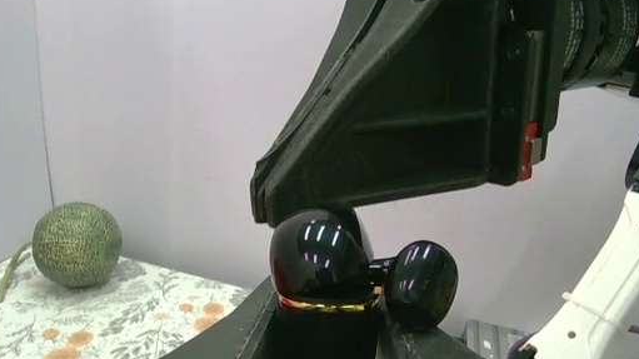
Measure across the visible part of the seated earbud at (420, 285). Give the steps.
True span ≈ 1.5 cm
Edges: (384, 285), (457, 285)
Span in the image = 457 − 384 = 73 px
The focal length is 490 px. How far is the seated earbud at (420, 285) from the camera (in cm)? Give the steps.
Depth = focal length × true span ÷ span in the image = 490 × 1.5 ÷ 73 = 10.1 cm
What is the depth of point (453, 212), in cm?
71.0
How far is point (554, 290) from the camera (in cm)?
72.0
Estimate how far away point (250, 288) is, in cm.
77.8
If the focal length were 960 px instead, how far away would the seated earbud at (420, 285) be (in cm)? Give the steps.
Depth = focal length × true span ÷ span in the image = 960 × 1.5 ÷ 73 = 19.7 cm
